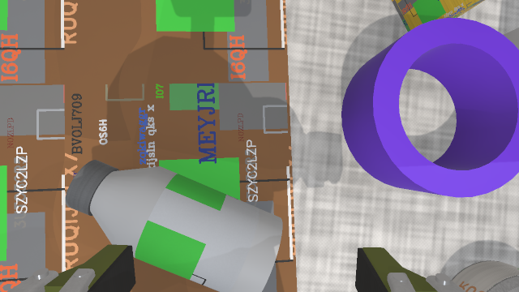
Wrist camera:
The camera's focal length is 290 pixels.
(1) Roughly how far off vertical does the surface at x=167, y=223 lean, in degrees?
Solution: 81°.
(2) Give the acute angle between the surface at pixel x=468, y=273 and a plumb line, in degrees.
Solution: 0°.
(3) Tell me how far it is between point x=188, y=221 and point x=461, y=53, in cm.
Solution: 19.6 centimeters.
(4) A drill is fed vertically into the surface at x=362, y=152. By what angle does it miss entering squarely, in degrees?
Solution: 90°.
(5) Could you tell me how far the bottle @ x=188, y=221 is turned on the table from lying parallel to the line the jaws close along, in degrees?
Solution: 23°.
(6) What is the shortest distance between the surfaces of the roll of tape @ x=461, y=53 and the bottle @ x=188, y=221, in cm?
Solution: 7.0 centimeters.
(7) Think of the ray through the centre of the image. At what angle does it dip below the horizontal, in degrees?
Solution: 84°.
